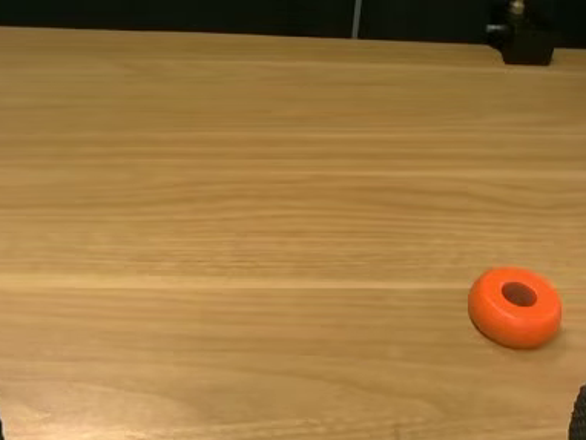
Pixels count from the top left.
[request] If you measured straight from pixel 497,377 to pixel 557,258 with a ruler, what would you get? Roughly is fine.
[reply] approximately 106 millimetres
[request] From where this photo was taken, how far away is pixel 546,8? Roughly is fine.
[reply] approximately 711 millimetres
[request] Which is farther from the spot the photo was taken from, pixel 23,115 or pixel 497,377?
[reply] pixel 23,115
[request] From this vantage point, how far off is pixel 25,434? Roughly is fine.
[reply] approximately 234 millimetres
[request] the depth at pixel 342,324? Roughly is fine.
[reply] approximately 295 millimetres
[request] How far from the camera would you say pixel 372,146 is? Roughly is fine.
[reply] approximately 432 millimetres
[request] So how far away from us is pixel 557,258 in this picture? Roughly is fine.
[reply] approximately 347 millimetres
